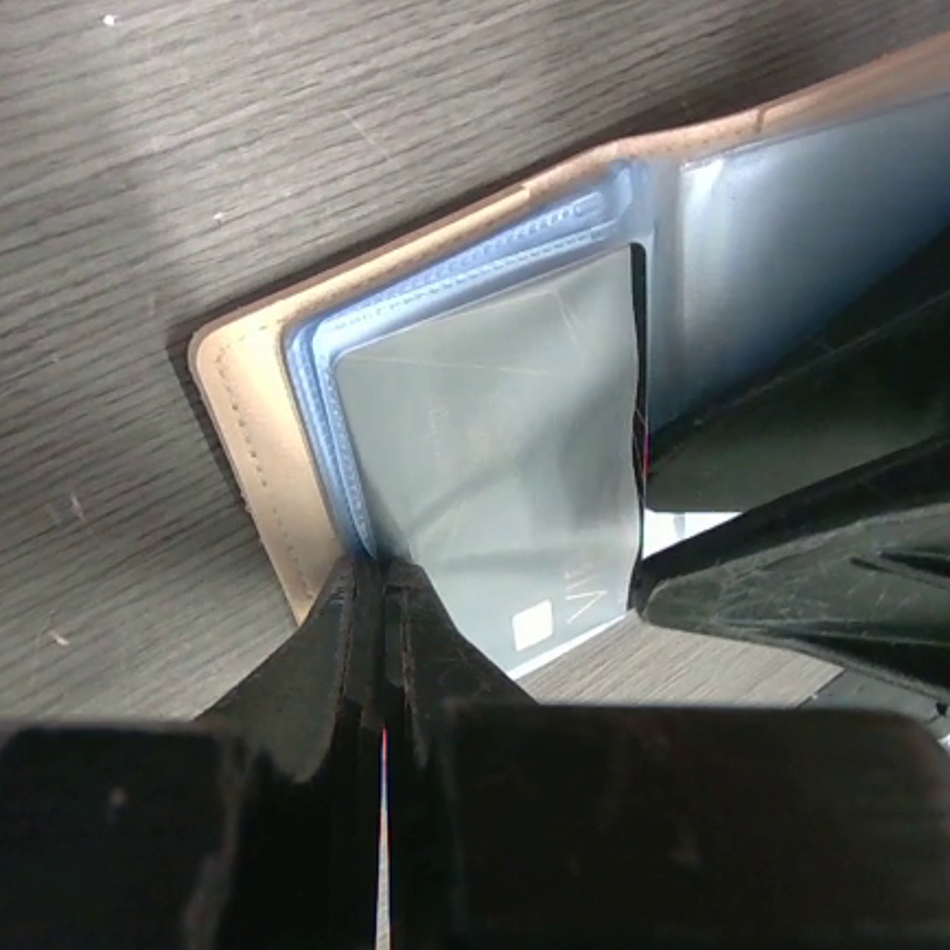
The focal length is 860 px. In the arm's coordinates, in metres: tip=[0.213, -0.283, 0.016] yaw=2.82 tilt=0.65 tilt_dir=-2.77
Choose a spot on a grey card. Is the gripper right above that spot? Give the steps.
Grey card: at (491, 412)
Spot straight below the gripper: (361, 560)
Error right in the image ~ 0.020 m
Error up in the image ~ 0.029 m
Image right, in the arm's axes = (cos(yaw), sin(yaw)) = (cos(2.82), sin(2.82)) = (-0.949, 0.316)
Image up, in the arm's axes = (-sin(yaw), cos(yaw)) = (-0.316, -0.949)
Move = error right * image right + error up * image up = 0.020 * (-0.949, 0.316) + 0.029 * (-0.316, -0.949) = (-0.028, -0.021) m
Target = tip + move = (0.213, -0.283) + (-0.028, -0.021) = (0.185, -0.304) m
Distance to move = sqrt((-0.028)**2 + (-0.021)**2) = 0.035 m
Lined up (within 0.02 m)? 0.035 >= 0.02, so no
